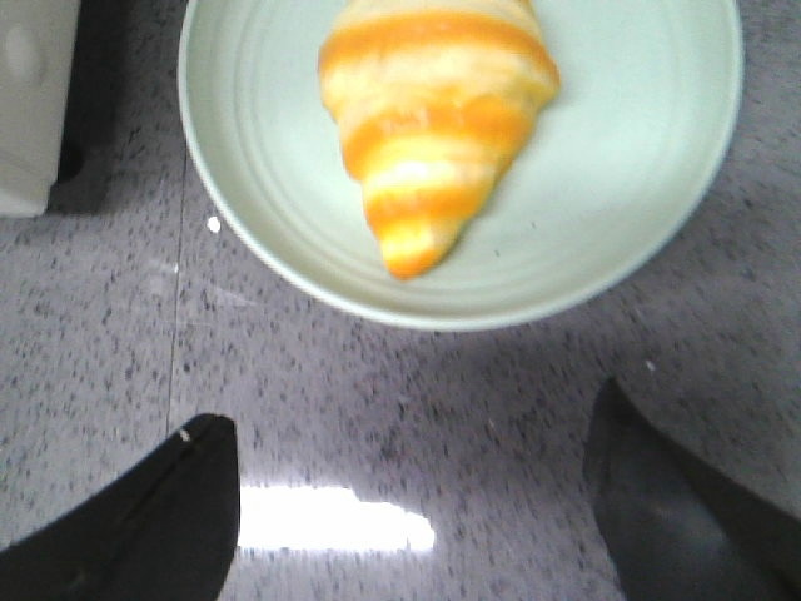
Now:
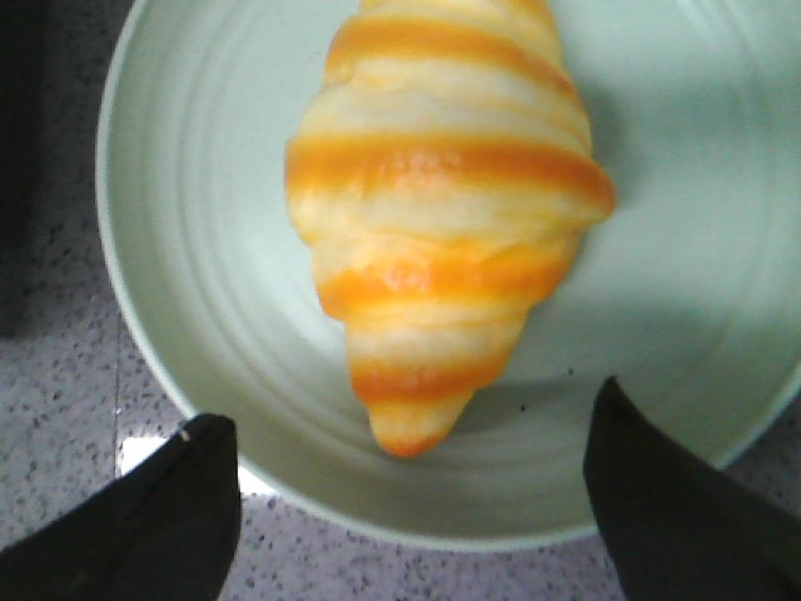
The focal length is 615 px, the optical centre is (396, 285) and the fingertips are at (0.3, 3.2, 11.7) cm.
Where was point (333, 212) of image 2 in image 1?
[357, 77]
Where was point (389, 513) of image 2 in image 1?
[395, 310]
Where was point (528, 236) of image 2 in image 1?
[496, 87]
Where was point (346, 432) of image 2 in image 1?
[361, 271]
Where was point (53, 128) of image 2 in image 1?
[135, 57]
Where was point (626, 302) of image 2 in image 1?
[573, 173]
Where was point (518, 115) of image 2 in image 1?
[489, 2]
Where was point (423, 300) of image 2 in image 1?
[421, 135]
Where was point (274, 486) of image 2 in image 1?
[309, 289]
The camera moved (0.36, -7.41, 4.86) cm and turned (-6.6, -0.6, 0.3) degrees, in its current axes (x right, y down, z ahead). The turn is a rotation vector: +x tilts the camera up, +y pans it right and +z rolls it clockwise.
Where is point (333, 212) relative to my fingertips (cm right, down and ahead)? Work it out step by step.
Same point in image 1: (357, 77)
Lens distortion: small
Corrected for the turn = (357, 77) rotated by (6.6, 0.6, -0.3) degrees = (360, -5)
Parallax in y = -5 - 212 = -217 px
Pixels from centre = -5 - 285 = -290 px
Depth = (focal length * move down - pixels from centre * move ahead) / parallax = (615 * (-7.41) - (-290) * 4.86) / (-217) = (-4557.15 - (-1409.4)) / (-217) = -3147.75 / (-217) = 14.5 cm
Right of the camera = (x - centre x) * depth / focal length = (333 - 396) * 14.5 / 615 = -1.5 cm
Down from the camera = (y - centre y) * depth / focal length = (212 - 285) * 14.5 / 615 = -1.7 cm
Offset = (right, down, depth) - fingertips = (-1.5, -1.7, 14.5) - (0.3, 3.2, 11.7) = (-1.8, -4.9, 2.8) cm
Between the fingers? no
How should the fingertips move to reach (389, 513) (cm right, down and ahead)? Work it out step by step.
Same point in image 1: (395, 310)
Lens distortion: small
Corrected for the turn = (395, 310) rotated by (6.6, 0.6, -0.3) degrees = (401, 239)
Parallax in y = 239 - 513 = -274 px
Pixels from centre = 239 - 285 = -46 px
Depth = (focal length * move down - pixels from centre * move ahead) / parallax = (615 * (-7.41) - (-46) * 4.86) / (-274) = (-4557.15 - (-223.56)) / (-274) = -4333.59 / (-274) = 15.8 cm
Right of the camera = (x - centre x) * depth / focal length = (389 - 396) * 15.8 / 615 = -0.2 cm
Down from the camera = (y - centre y) * depth / focal length = (513 - 285) * 15.8 / 615 = 5.9 cm
Offset = (right, down, depth) - fingertips = (-0.2, 5.9, 15.8) - (0.3, 3.2, 11.7) = (-0.5, 2.7, 4.1) cm
Between the fingers? no
